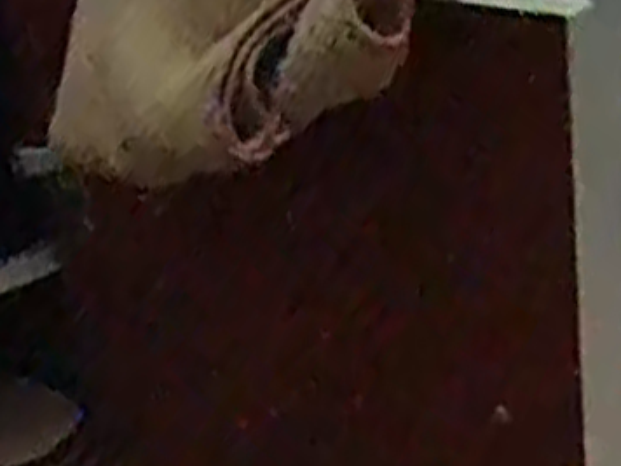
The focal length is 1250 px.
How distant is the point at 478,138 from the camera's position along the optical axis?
0.382 meters

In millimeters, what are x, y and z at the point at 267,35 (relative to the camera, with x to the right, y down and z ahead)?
(-13, -58, 371)

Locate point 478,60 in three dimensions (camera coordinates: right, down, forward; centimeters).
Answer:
(4.9, -5.1, 36.4)

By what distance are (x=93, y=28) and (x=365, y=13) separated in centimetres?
12.7

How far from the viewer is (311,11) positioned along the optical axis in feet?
1.159

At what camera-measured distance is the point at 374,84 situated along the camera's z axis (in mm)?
341

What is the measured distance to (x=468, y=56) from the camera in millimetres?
366

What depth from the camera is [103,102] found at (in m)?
0.417

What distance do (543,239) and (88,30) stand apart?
0.170 m

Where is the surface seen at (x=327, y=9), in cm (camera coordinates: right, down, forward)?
(0.5, -6.2, 34.7)

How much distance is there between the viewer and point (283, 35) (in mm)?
365

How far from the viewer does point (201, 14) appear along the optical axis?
1.293 feet

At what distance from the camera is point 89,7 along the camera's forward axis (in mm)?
435

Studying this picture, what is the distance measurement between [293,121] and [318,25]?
30 millimetres

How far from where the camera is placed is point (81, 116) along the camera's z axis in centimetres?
42.6
